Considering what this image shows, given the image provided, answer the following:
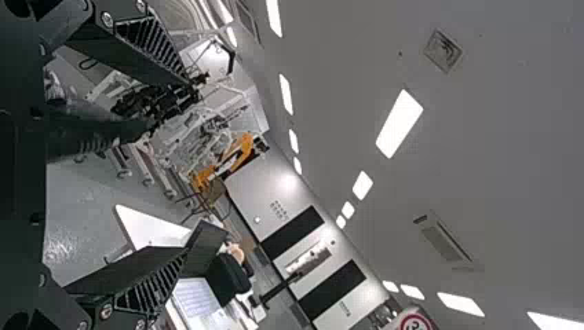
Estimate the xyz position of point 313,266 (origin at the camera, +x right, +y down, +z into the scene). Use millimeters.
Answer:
(469, 2905, 8446)

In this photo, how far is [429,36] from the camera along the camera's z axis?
2120 millimetres

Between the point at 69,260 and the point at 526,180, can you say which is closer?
the point at 69,260

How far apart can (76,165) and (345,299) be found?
791.2 centimetres

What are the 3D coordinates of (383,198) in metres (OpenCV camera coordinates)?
(1.413, 0.573, 4.868)

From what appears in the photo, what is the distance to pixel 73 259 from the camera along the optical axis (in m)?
1.81

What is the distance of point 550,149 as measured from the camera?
1.83 metres

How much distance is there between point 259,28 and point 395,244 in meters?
4.67

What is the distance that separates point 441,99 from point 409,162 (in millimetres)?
1183

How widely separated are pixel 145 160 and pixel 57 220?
2.39 meters

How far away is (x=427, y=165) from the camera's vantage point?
10.377ft

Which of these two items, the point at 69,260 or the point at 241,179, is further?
the point at 241,179

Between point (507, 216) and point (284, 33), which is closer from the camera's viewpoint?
point (507, 216)

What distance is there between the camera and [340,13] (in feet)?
9.53

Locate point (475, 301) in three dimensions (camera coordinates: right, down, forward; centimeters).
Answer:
(247.9, 192.0, 410.4)

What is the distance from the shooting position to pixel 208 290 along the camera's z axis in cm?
125.5

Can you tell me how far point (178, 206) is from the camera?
436.1 centimetres

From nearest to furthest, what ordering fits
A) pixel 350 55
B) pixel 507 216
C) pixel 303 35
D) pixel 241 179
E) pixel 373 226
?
pixel 507 216 < pixel 350 55 < pixel 303 35 < pixel 373 226 < pixel 241 179

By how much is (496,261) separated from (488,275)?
16.71 inches

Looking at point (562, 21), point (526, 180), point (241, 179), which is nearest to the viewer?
point (562, 21)

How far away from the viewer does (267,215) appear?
8.28 meters

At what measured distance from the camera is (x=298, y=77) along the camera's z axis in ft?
16.25

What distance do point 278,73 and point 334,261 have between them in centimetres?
553.3
